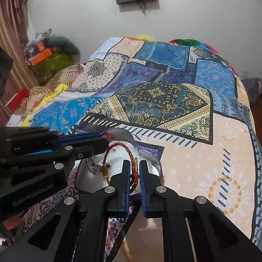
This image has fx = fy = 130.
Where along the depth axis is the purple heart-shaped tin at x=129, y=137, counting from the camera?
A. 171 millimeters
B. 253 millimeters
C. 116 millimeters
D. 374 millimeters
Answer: A
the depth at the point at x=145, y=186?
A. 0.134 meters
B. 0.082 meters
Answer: B
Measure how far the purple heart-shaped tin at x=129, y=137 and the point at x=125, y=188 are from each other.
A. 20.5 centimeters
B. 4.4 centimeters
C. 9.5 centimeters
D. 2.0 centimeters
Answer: C
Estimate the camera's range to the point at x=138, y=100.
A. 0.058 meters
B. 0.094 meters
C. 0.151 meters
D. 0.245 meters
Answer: D
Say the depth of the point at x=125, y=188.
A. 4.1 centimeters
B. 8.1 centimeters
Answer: B
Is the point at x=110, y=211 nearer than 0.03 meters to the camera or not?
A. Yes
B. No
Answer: B
